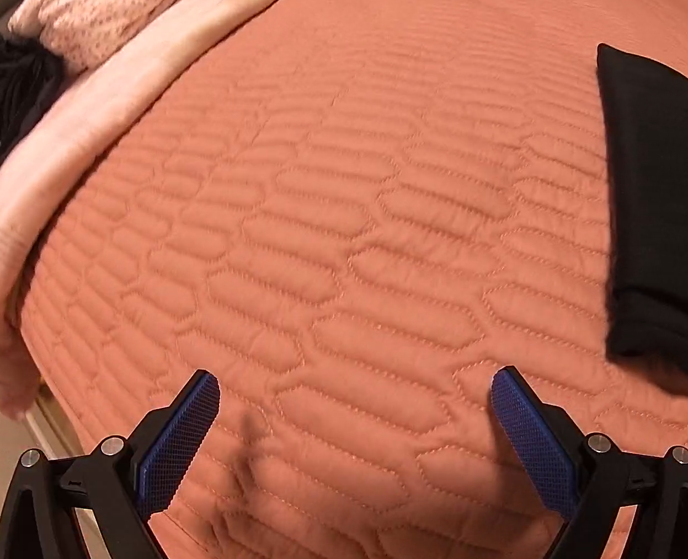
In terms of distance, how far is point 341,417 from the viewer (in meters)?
0.127

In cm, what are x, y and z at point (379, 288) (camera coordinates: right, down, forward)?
(1.5, 0.4, 14.9)

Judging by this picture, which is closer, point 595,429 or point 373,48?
point 595,429

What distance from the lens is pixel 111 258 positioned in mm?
199

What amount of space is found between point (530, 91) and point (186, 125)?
270 millimetres

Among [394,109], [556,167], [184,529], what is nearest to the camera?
[184,529]

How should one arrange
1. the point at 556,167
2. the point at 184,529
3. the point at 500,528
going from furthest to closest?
the point at 556,167, the point at 184,529, the point at 500,528

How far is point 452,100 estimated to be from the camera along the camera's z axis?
0.652ft

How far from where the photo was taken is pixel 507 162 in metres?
0.166

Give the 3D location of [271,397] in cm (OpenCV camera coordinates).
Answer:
(-3.0, 4.9, 13.6)

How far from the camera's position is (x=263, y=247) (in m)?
0.172

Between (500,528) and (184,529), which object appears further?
(184,529)

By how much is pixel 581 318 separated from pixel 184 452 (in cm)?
15.5

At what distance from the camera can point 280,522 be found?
11.1 cm

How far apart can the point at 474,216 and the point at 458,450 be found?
0.104 meters

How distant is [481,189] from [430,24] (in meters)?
0.227

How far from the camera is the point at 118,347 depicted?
0.165 m

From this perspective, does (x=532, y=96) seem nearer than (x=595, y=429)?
No

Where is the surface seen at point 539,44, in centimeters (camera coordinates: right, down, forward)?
(17.6, -21.6, 22.4)

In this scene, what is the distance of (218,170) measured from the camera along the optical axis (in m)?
0.210

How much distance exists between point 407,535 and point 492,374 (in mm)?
71

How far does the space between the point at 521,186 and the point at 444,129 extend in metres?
0.058

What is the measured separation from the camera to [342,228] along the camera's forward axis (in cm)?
16.7
